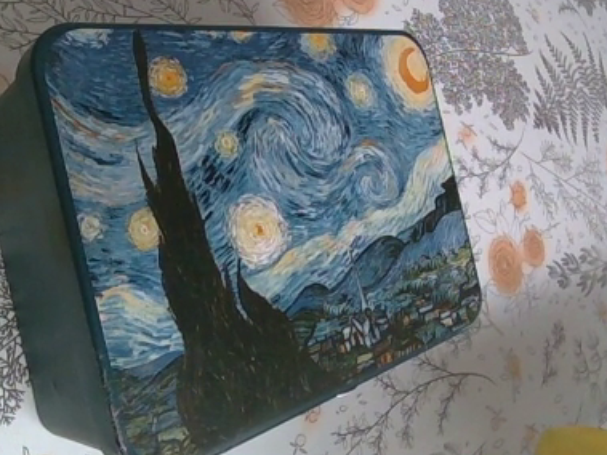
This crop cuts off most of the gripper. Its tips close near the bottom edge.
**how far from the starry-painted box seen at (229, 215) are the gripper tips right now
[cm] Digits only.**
10.8

